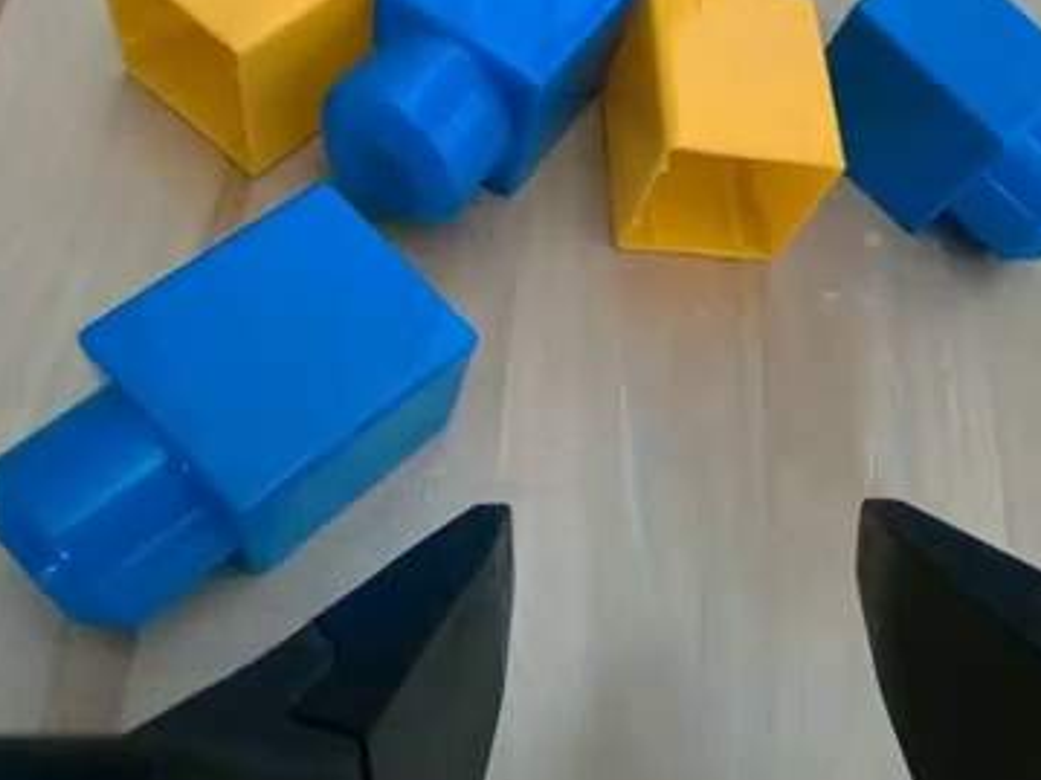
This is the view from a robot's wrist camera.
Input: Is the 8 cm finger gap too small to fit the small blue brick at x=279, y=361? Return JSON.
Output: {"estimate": false}
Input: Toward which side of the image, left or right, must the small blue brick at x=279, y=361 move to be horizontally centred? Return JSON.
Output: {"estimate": "right"}
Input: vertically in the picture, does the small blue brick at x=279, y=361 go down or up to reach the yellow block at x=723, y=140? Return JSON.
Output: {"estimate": "up"}
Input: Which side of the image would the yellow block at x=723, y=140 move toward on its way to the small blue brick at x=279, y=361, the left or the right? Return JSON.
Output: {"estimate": "left"}
